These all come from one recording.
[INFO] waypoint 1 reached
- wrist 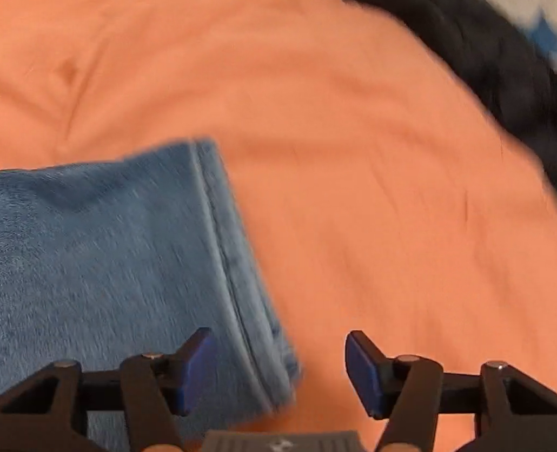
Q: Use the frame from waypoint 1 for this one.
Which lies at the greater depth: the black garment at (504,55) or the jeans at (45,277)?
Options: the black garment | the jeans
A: the black garment
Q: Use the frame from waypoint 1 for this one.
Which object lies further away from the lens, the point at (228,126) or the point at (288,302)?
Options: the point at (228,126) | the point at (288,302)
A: the point at (228,126)
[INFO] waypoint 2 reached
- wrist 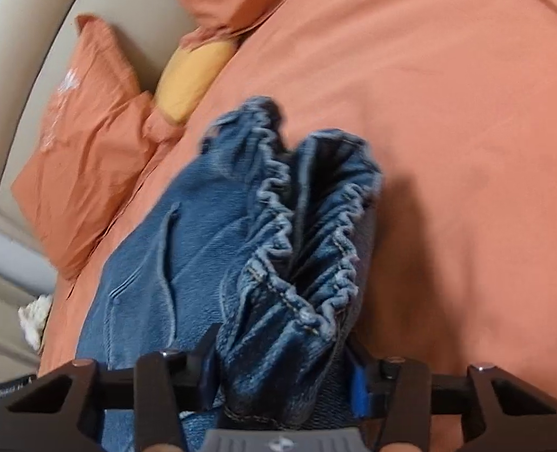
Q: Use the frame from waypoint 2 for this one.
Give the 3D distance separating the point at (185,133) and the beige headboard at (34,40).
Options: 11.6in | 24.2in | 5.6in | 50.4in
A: 24.2in
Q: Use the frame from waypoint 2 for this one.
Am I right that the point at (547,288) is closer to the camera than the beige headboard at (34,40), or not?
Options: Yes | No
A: Yes
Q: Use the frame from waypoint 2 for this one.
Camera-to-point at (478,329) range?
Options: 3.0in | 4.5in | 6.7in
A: 6.7in
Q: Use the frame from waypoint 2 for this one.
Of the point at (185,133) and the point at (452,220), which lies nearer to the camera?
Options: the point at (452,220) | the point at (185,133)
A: the point at (452,220)
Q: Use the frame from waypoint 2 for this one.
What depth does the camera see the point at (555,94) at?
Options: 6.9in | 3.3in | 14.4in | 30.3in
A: 6.9in
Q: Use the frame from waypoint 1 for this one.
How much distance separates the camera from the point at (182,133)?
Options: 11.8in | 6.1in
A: 11.8in
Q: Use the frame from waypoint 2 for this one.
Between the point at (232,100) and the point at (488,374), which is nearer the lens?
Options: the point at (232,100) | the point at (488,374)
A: the point at (488,374)
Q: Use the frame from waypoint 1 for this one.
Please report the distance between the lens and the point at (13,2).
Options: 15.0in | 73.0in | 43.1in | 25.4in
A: 15.0in
